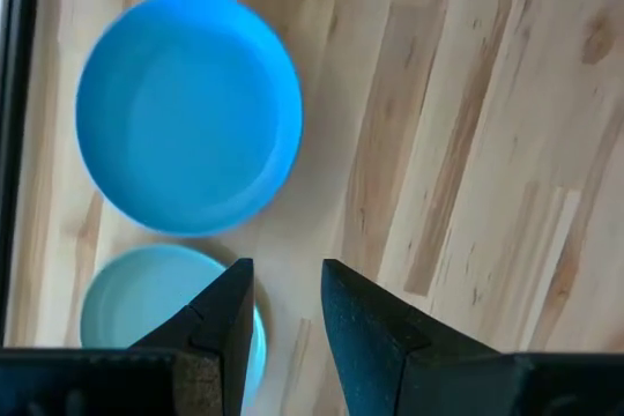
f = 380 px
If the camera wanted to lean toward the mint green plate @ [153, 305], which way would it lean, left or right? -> Left
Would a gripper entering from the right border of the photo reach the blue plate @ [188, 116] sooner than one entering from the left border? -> No
